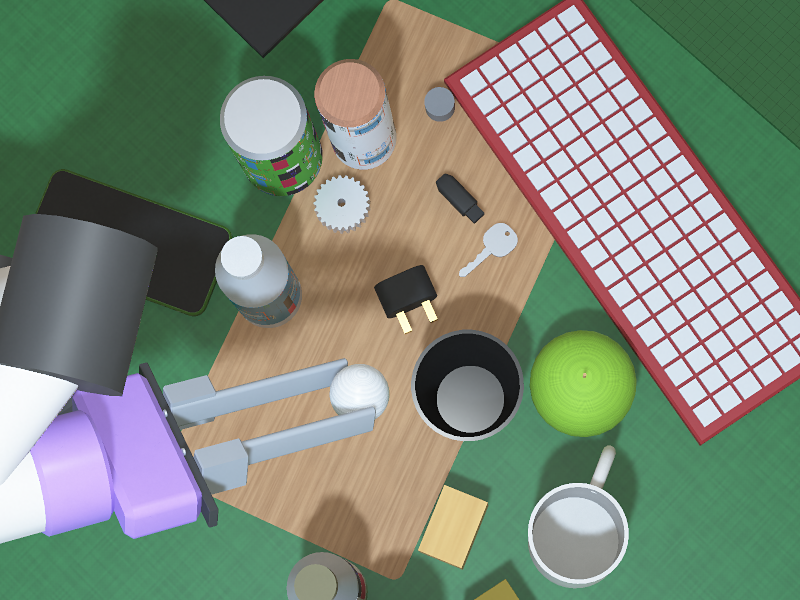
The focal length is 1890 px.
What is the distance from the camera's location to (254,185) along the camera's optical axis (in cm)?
152.9

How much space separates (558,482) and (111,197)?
16.82 inches

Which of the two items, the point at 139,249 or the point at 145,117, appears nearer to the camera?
the point at 139,249

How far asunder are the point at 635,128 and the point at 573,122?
5.0 centimetres

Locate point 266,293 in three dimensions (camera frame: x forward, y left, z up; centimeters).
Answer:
(140.8, 9.9, 0.5)

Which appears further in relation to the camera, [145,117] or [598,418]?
[145,117]

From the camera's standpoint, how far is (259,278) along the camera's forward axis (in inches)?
54.80

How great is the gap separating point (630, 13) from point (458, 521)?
0.44m

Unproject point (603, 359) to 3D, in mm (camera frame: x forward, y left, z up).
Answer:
(1424, -153, -45)

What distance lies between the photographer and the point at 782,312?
1.48 meters

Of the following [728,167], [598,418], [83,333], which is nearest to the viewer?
[83,333]

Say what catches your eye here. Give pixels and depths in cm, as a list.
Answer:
- ball (359, 390): 123.5 cm
- keyboard (636, 216): 149.7 cm

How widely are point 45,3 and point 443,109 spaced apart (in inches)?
13.73

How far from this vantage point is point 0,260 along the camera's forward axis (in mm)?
1300

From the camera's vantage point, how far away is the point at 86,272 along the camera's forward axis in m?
1.09

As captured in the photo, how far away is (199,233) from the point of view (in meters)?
1.53

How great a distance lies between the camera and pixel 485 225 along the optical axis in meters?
1.52

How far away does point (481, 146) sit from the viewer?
1.53 metres
